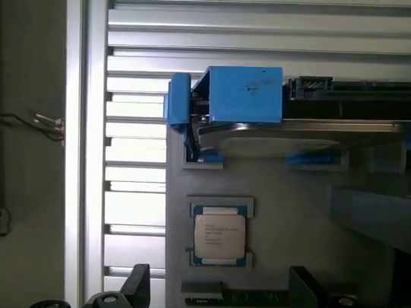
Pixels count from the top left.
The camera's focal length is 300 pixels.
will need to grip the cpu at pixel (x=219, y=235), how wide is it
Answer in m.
approx. 0.043 metres
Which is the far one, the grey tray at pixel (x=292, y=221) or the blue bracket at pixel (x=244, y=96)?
the grey tray
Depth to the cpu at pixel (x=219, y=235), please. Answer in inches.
approx. 9.9 inches
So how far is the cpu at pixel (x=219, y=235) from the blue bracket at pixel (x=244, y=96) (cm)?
approx. 16.3 centimetres
